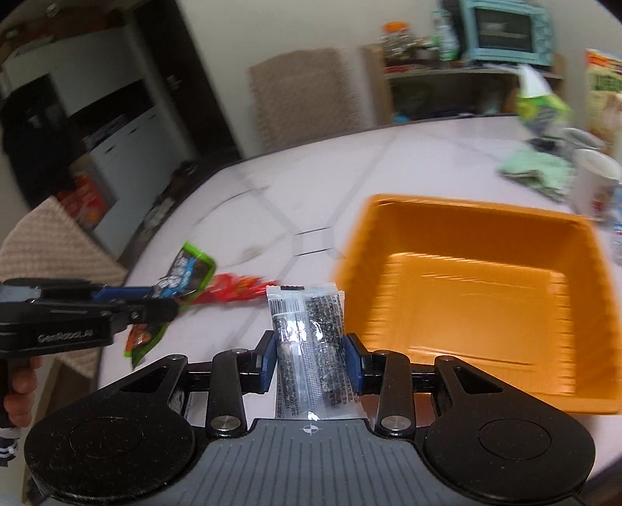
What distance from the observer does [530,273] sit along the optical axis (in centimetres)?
25.9

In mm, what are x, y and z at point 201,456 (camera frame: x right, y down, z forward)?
(-22, 37, 46)

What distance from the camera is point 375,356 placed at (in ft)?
0.316

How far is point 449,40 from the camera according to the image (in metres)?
0.855

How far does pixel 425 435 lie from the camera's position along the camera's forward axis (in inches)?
2.07

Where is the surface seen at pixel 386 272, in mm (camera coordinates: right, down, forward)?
(84, 4, 316)

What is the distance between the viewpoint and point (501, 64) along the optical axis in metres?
0.779

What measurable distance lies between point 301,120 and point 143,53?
8.270ft

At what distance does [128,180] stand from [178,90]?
120.9 centimetres

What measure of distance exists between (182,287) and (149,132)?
292.9cm

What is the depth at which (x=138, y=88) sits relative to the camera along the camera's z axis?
7.082 ft

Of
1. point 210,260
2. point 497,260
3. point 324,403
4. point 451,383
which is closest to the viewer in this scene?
point 451,383

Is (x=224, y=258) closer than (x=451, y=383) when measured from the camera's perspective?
No

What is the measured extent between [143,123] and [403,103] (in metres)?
2.393

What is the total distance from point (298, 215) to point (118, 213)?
2142 millimetres

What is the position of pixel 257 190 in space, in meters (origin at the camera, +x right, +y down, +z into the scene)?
(-0.104, -0.153, 0.549)

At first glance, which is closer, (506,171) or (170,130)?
(506,171)

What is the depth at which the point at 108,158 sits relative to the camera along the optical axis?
182.1cm

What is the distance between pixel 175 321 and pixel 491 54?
138.0 cm

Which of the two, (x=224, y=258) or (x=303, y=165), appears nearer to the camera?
(x=224, y=258)

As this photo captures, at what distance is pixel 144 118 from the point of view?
225.0cm

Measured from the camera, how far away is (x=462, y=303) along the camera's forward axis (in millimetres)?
267

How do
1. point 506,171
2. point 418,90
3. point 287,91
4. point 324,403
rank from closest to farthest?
point 324,403
point 506,171
point 287,91
point 418,90
